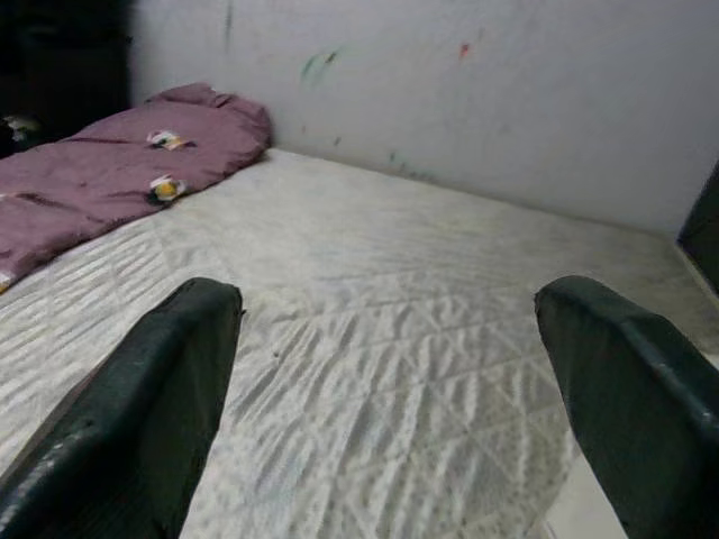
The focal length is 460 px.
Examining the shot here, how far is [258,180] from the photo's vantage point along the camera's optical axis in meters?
1.244

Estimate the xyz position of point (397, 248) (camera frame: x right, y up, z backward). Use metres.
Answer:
(0.080, 0.035, -1.017)

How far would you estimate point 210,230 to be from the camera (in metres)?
0.975

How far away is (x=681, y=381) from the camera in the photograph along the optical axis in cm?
6.3

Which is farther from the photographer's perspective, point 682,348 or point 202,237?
point 202,237

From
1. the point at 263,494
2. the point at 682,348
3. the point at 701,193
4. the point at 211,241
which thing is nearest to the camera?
the point at 682,348

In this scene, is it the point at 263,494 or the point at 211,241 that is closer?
the point at 263,494

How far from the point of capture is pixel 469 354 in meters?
0.739

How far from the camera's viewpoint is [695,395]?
0.060m

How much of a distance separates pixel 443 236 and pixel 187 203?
607 millimetres

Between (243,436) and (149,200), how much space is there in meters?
0.671

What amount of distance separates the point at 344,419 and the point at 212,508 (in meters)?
0.185

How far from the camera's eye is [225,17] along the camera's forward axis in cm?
139.1

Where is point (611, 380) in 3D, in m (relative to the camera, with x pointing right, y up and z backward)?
(0.041, -0.019, -0.076)

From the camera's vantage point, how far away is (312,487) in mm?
504

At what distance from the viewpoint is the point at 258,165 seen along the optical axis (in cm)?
134.5

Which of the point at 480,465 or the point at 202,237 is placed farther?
the point at 202,237

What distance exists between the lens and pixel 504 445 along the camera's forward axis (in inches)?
23.40

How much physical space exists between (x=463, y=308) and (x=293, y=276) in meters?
0.321

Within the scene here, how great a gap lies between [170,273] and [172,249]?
0.085 m

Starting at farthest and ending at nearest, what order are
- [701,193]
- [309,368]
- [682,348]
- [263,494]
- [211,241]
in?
[701,193] → [211,241] → [309,368] → [263,494] → [682,348]

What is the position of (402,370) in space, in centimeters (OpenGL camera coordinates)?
(6.2, -15.7, -68.6)

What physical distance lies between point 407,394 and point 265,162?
942 mm
